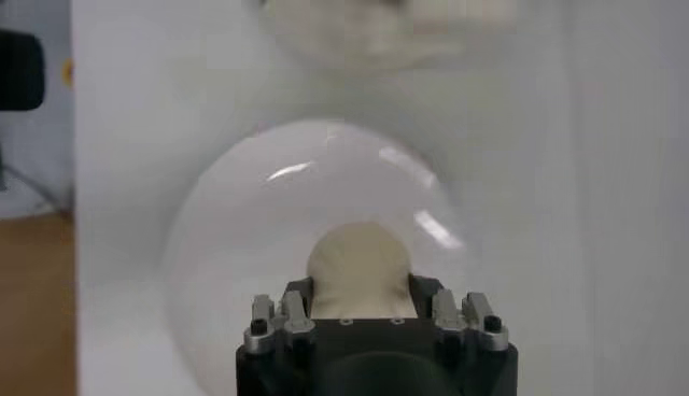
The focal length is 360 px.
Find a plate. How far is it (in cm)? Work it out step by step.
Location: (238, 248)
Edge pixels: (167, 298), (436, 180)
Apparent size = sqrt((436 - 167)^2 + (298 - 180)^2) = 294 px
Actual size ≈ 29.8 cm
Depth = focal length * actual size / apparent size = 360 * 29.8 / 294 = 36.5 cm
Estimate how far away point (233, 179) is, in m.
0.35
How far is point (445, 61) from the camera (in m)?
0.44
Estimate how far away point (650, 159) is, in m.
0.50
